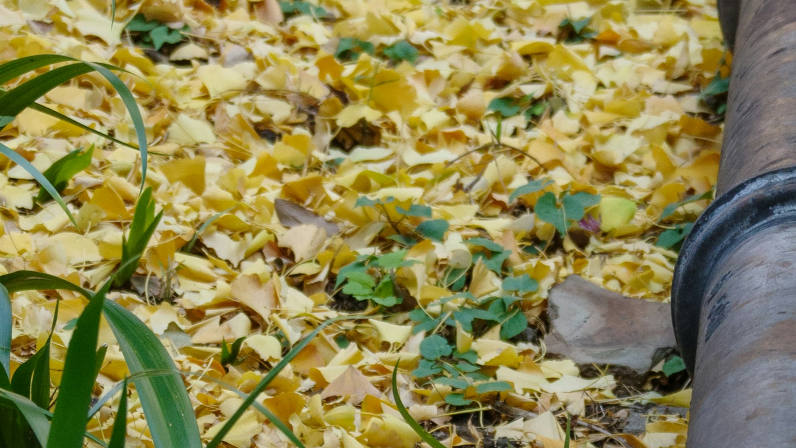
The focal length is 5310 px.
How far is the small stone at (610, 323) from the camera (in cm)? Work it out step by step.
Edges: (548, 310), (675, 347)
True size: about 8.5 cm
Size in pixels = sqrt((675 - 548)^2 + (347 - 310)^2) = 132 px
Depth = focal length * true size / size in pixels = 5310 * 8.5 / 132 = 341.9 cm
